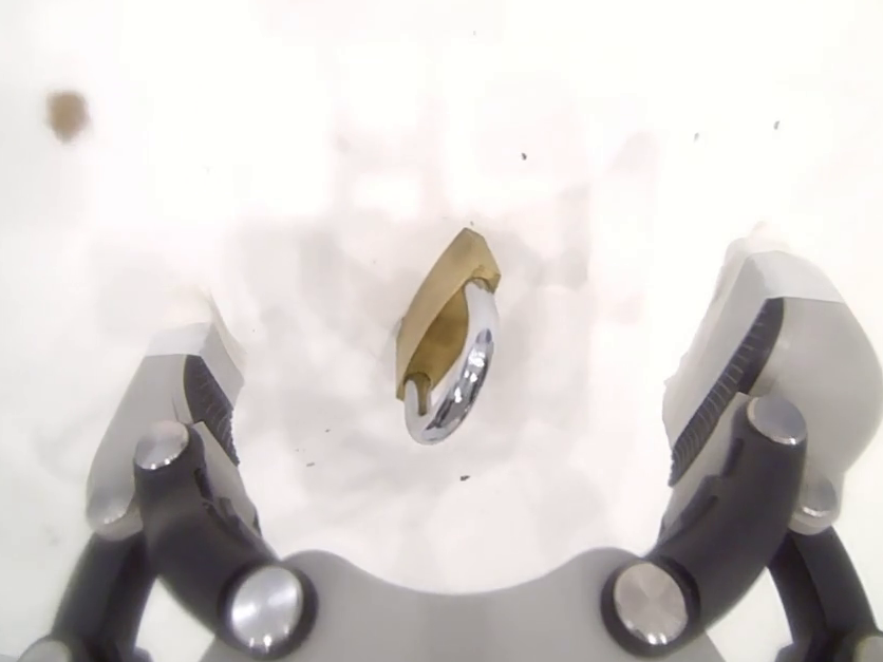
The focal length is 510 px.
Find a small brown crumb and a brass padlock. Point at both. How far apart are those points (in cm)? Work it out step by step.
Small brown crumb: pixel (69, 114), depth ~ 13.4 cm
Brass padlock: pixel (449, 327), depth ~ 12.6 cm
Gap across the image ~ 11.7 cm
Depth gap = 13.4 - 12.6 = 0.8 cm
Distance = sqrt(gap across the image**2 + depth gap**2) = sqrt(11.7**2 + 0.8**2) = 11.7 cm
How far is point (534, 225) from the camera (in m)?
0.157
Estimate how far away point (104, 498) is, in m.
0.076
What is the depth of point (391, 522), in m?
0.193
